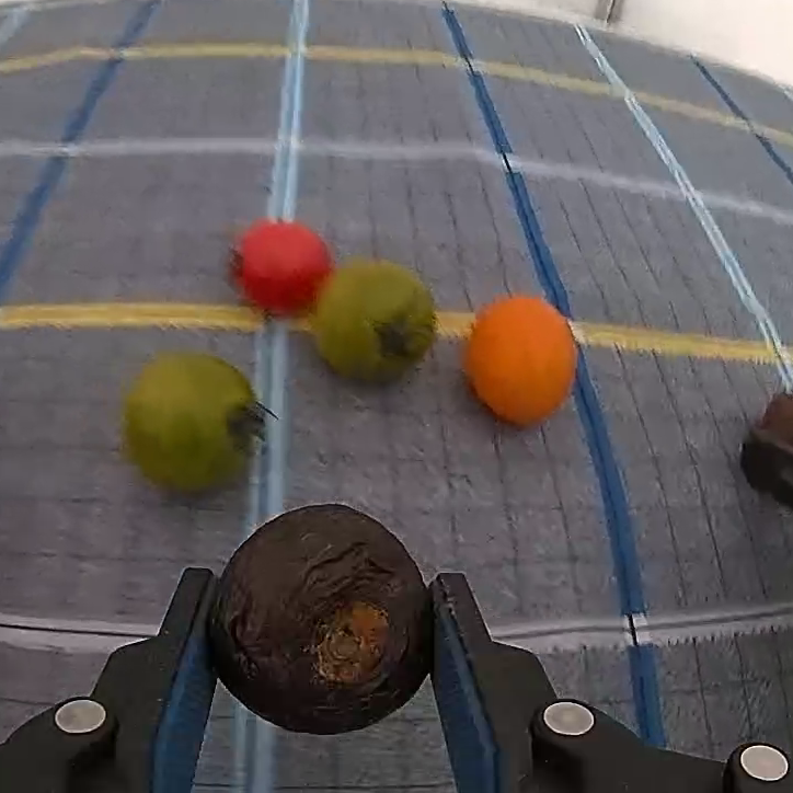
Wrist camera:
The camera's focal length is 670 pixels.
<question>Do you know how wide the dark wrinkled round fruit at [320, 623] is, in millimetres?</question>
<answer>Around 36mm, I'd say.</answer>
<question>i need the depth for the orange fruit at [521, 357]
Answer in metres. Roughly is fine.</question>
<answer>0.18m or so.</answer>
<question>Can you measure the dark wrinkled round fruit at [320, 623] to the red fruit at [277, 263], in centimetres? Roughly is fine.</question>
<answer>Close to 13cm.</answer>
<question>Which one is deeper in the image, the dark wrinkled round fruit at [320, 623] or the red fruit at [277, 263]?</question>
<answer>The red fruit, it's more distant.</answer>
